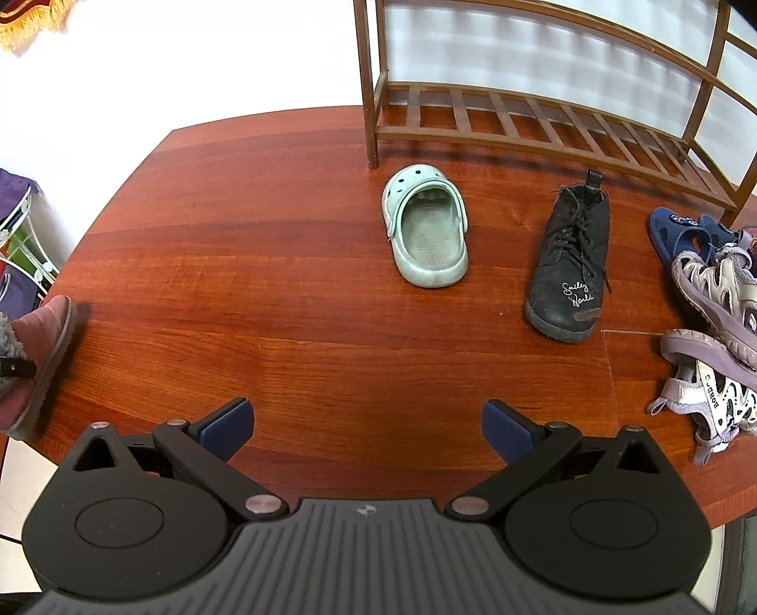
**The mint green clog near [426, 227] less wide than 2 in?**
No.

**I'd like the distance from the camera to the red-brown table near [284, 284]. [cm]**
Close to 35.2 cm.

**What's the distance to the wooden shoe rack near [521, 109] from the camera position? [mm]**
Maybe 537 mm.

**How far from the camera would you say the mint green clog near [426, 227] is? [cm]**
36.0 cm, roughly.

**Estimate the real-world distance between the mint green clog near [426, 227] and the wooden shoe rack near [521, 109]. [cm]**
Straight line: 41.6 cm.

